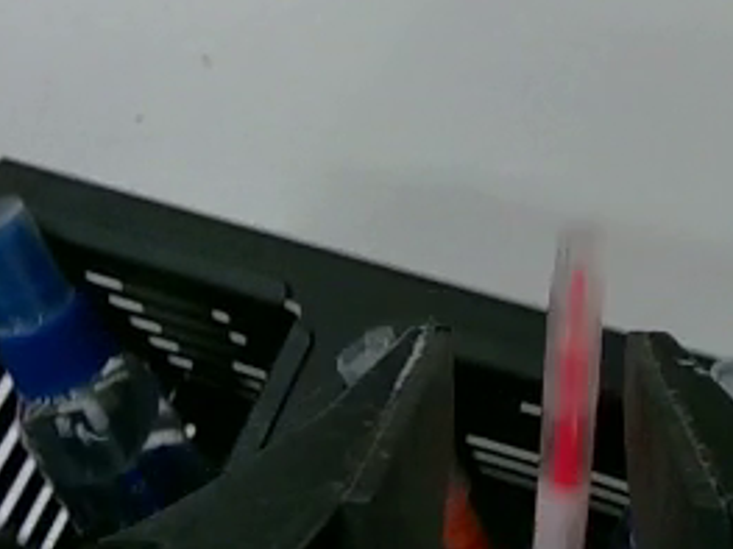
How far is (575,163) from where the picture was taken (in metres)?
0.381

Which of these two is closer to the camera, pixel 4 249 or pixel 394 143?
pixel 4 249

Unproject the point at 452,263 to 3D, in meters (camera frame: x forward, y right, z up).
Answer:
(0.374, 0.030, 0.004)

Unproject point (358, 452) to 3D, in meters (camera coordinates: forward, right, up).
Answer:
(0.101, 0.000, -0.016)

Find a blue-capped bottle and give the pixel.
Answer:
(65, 360)

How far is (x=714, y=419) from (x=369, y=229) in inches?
11.28

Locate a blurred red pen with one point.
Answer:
(561,427)

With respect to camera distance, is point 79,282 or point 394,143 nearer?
point 79,282

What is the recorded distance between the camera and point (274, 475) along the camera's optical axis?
97 mm

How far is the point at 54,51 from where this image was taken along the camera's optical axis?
456mm

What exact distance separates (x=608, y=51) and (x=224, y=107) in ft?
0.482

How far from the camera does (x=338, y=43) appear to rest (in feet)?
1.404

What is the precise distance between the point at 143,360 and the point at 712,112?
0.711 feet

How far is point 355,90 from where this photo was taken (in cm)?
41.6

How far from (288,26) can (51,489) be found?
214mm

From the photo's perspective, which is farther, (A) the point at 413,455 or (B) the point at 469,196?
(B) the point at 469,196

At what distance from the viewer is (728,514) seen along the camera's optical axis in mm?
81

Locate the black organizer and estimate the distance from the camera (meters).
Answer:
[182,238], 0.245 meters

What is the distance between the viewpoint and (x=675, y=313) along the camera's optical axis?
347mm

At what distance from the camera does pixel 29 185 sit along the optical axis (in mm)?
260
